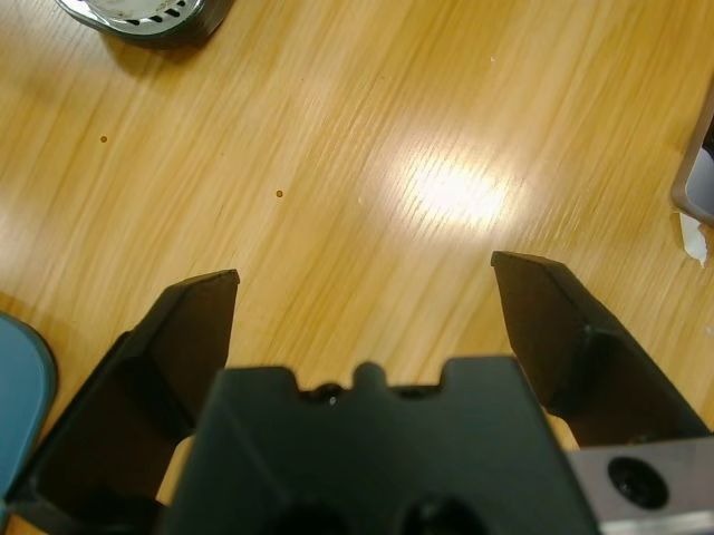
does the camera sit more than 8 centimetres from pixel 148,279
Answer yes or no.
Yes
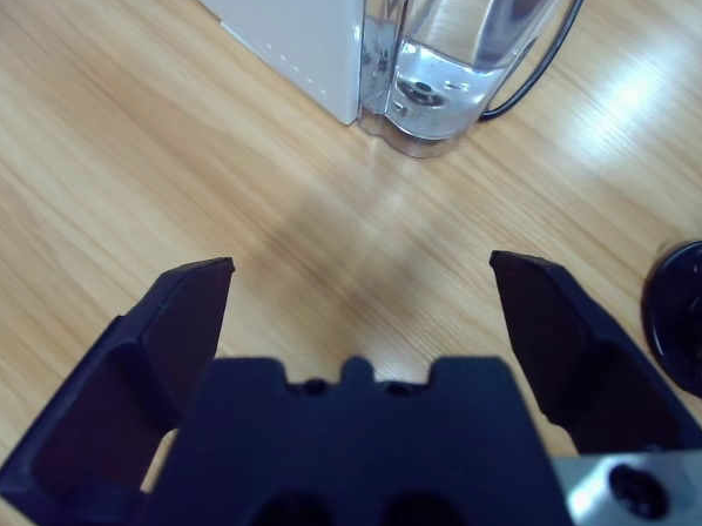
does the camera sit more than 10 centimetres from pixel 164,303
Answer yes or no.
No
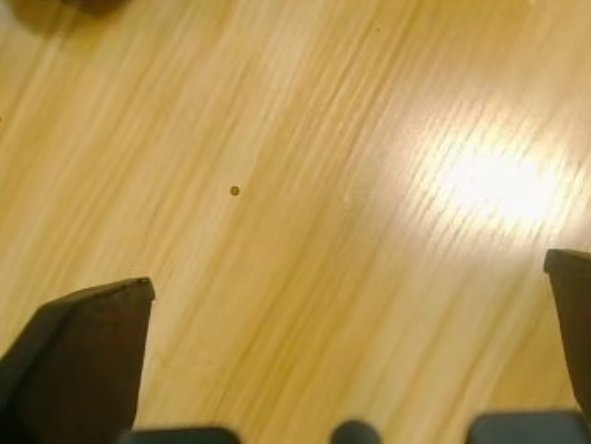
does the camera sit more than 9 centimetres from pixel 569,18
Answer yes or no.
Yes
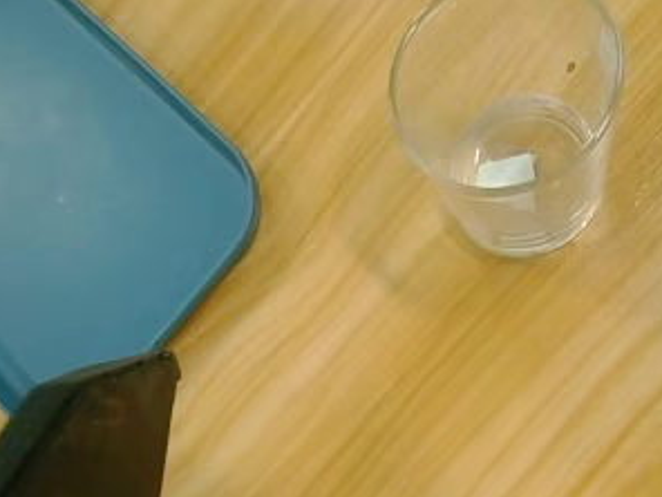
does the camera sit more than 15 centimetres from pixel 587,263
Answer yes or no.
Yes
